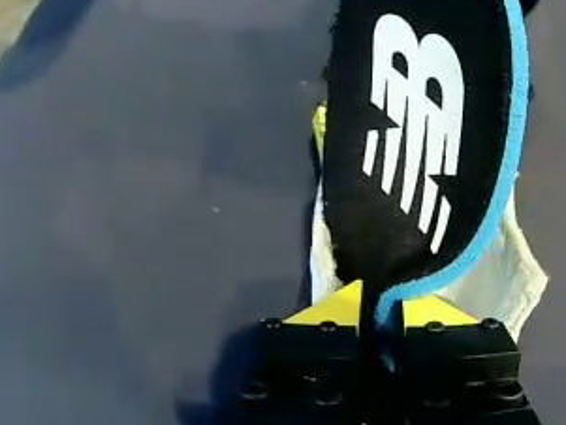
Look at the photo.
> Is it pixel (521, 62) or pixel (140, 320) that's closer to the camera?
Pixel (521, 62).
> How much distance lies between pixel (521, 62) and pixel (138, 258), point to point? [mm]
223 mm.
> what depth is pixel (190, 267) at
[mm]
230 mm.
> What is the depth value of pixel (283, 111)? [mm]
257 mm.
> How far away from the viewer does pixel (138, 258) sit? [mm]
232 mm.
